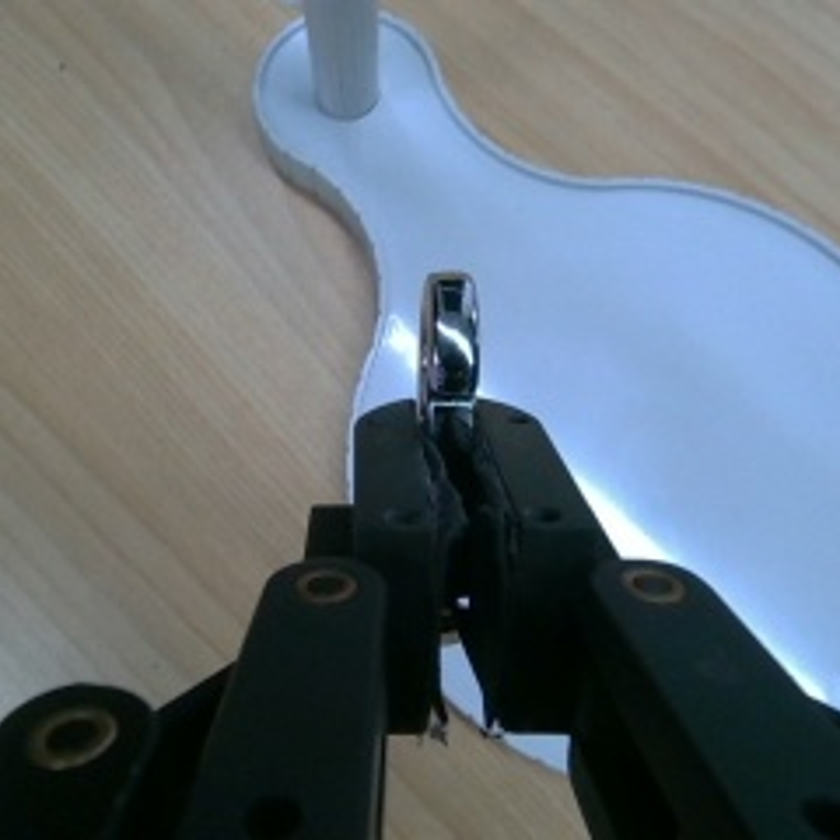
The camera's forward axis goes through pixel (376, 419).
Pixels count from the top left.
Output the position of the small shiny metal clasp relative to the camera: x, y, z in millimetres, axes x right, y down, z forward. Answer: (10, -14, 103)
